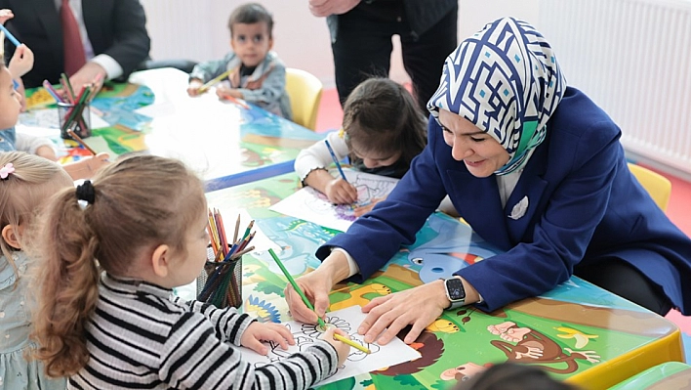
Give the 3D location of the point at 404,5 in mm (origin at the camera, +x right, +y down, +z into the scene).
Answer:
(183, -585, 2434)

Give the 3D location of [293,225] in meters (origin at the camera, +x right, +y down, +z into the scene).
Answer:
(-0.12, 0.07, 1.87)

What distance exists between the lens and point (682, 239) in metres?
1.80

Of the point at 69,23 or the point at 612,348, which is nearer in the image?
the point at 612,348

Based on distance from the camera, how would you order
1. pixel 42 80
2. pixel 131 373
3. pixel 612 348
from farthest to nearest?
1. pixel 42 80
2. pixel 612 348
3. pixel 131 373

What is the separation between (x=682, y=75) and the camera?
3590mm

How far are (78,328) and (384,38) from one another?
1.67 meters

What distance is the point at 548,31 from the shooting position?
13.4ft

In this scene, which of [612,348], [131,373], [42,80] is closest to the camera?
[131,373]

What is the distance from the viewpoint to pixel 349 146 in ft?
7.20

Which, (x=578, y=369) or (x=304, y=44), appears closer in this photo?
(x=578, y=369)

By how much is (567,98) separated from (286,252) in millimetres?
676

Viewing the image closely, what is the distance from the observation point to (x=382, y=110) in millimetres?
2080

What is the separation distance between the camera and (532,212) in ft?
5.41

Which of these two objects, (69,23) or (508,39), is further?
(69,23)

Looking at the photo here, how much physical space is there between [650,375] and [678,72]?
2.74m

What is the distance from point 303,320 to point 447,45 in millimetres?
1391

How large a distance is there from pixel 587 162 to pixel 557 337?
37cm

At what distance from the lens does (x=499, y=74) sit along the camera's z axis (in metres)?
1.47

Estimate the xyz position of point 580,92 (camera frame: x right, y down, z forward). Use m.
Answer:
(0.49, -0.21, 1.63)

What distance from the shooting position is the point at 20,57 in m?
2.31

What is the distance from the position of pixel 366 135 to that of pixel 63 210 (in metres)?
1.08

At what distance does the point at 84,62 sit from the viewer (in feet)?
10.3
